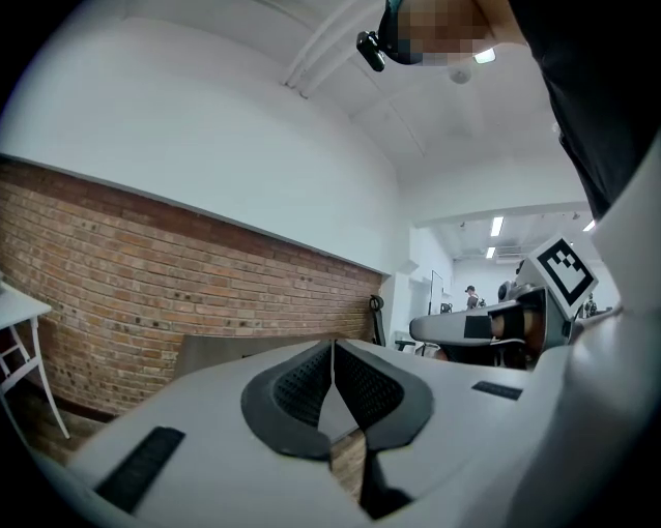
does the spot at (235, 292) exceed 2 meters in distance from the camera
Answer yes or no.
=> no
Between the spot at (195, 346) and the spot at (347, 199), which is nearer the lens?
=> the spot at (195, 346)
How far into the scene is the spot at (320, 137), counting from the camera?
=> 1.15 meters
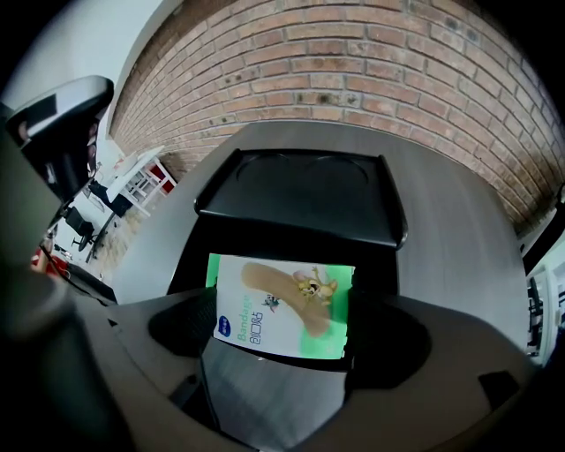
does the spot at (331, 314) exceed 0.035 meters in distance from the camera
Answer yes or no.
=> yes
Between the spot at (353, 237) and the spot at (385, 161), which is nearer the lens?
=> the spot at (353, 237)
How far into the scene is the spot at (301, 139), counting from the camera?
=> 0.36 meters
